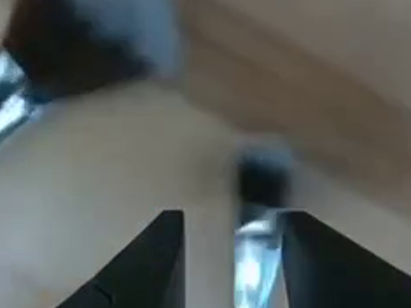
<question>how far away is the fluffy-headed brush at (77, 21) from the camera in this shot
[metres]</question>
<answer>I'd estimate 0.11 m.</answer>
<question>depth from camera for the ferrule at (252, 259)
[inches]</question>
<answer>Close to 5 in.</answer>
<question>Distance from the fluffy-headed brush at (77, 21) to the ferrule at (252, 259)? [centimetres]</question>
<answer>Roughly 6 cm.</answer>
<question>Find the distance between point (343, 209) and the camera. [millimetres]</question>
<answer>Looks like 122 mm.</answer>
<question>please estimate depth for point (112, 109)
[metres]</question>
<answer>Roughly 0.12 m from the viewpoint.</answer>
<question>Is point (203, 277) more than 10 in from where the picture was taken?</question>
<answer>no</answer>
